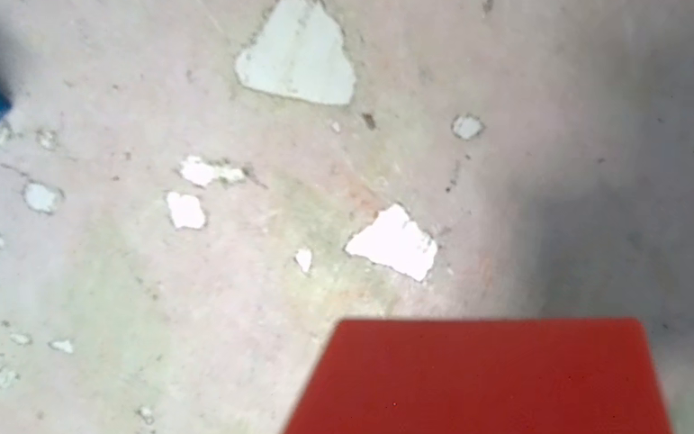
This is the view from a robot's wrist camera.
Q: Depth to the spot at 496,305, please. In centimetres, please. Digits only.
A: 11.3
Q: How far does the spot at 272,57 lie from the point of view of this shot, in centimetres? Digits only.
A: 11.2
Q: How much distance separates the camera from the spot at 76,112, in centimetres? Digits only.
A: 12.9
Q: how much farther is the spot at 3,230 compared to the spot at 536,190
In centimetres, please. Digits only.
A: 4.1
